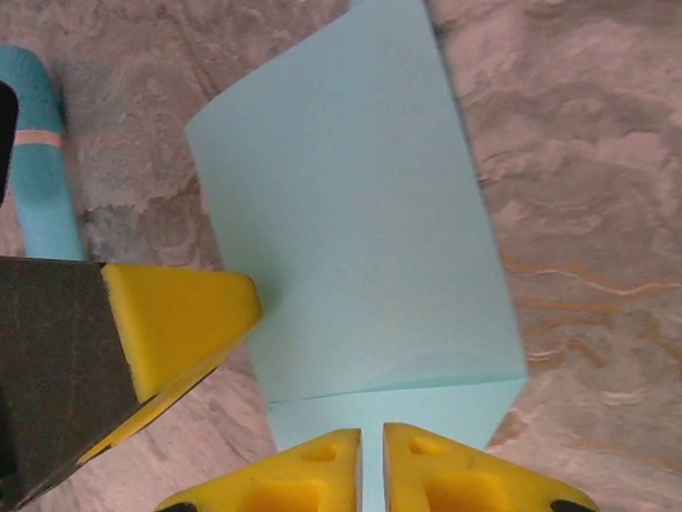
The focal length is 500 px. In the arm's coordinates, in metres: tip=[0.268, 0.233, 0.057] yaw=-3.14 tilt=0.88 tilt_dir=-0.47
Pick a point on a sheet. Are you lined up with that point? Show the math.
Sheet: at (354, 213)
Going straight down, the gripper lands at: (494, 395)
Offset right in the image ≈ -0.046 m
Offset up in the image ≈ 0.046 m
Image right, in the arm's axes = (cos(yaw), sin(yaw)) = (cos(-3.14), sin(-3.14)) = (-1.000, -0.002)
Image up, in the arm's axes = (-sin(yaw), cos(yaw)) = (0.002, -1.000)
Move = offset right * image right + offset up * image up = -0.046 * (-1.000, -0.002) + 0.046 * (0.002, -1.000) = (0.046, -0.046) m
New position = tip + move = (0.268, 0.233) + (0.046, -0.046) = (0.314, 0.187) m
Length of the move = sqrt(0.046^2 + (-0.046)^2) = 0.065 m
Lined up (within 0.02 m)? 0.065 >= 0.02, so no
